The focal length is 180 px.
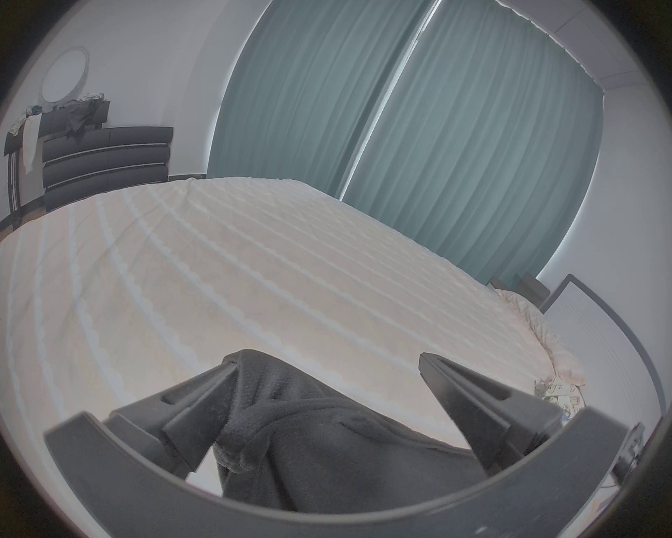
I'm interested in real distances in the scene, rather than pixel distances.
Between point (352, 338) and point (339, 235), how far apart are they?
0.374 metres

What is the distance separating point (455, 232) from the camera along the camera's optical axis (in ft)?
3.913

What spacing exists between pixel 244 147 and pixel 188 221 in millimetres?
1622

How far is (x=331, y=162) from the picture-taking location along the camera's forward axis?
4.154 feet

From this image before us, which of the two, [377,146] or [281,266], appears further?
[377,146]

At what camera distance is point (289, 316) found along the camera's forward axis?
0.241 m

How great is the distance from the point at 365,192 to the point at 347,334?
1.245m

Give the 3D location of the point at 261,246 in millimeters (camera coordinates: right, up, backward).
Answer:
(-150, 47, -349)

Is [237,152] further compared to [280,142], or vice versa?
[237,152]

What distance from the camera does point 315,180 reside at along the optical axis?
1365 mm

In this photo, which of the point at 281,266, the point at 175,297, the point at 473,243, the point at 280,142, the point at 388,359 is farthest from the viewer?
the point at 280,142

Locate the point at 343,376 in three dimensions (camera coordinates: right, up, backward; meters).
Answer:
(0.009, -0.129, -0.199)

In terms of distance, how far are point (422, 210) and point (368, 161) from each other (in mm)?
527

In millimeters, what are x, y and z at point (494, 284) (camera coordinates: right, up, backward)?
(1302, -123, -1189)

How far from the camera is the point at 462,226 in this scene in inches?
45.56

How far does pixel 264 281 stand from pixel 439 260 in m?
0.913

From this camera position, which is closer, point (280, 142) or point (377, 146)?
point (377, 146)

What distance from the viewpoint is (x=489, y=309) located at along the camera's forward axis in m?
0.625

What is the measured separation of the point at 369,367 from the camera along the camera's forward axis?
0.222 metres

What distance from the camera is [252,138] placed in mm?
1356

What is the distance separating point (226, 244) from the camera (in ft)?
1.006

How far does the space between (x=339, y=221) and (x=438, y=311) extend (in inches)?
18.67

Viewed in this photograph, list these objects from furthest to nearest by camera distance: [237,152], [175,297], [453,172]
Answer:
[237,152], [453,172], [175,297]
